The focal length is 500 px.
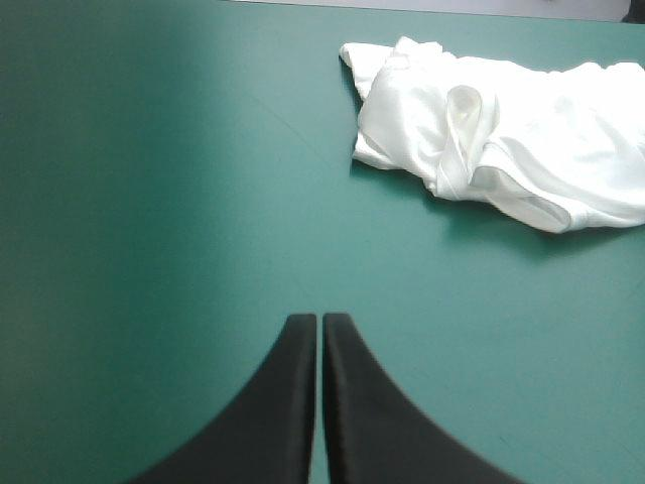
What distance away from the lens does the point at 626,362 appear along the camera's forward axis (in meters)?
0.338

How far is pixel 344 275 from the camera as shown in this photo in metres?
0.359

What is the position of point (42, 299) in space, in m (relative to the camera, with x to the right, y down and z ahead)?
(-0.174, 0.052, 0.318)

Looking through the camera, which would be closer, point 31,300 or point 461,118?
point 31,300

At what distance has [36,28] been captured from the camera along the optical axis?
533mm

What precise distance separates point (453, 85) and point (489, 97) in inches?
1.29

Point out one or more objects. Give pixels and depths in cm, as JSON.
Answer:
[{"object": "T-shirt", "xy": [504, 141], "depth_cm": 39.9}]

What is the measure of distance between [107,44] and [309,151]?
0.258 metres

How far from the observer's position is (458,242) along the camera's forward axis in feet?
1.296

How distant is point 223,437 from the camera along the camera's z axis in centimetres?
6.9

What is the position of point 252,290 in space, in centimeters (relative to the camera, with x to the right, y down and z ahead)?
(-4.5, 5.0, 34.1)

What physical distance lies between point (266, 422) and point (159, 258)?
0.296 metres

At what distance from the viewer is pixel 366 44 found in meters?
0.566

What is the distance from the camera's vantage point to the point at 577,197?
1.359 feet

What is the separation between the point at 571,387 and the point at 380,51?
38.7 cm

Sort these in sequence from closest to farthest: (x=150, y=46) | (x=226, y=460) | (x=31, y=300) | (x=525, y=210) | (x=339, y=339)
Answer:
1. (x=226, y=460)
2. (x=339, y=339)
3. (x=31, y=300)
4. (x=525, y=210)
5. (x=150, y=46)

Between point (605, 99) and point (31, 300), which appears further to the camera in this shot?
point (605, 99)

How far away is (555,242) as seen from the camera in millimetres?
408
